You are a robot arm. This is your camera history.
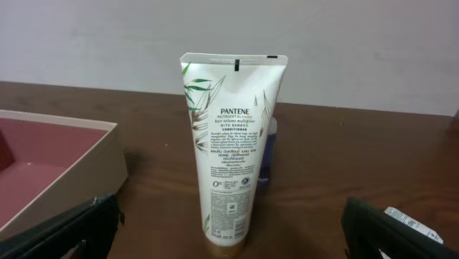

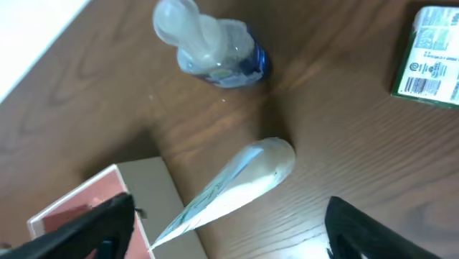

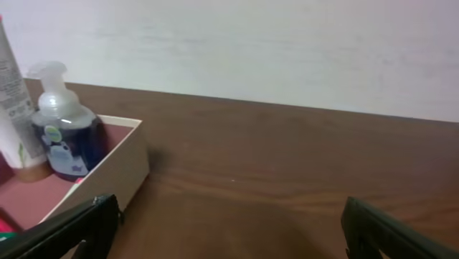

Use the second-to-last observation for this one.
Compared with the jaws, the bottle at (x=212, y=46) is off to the left.
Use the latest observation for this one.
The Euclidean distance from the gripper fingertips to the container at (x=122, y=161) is 220 millimetres.
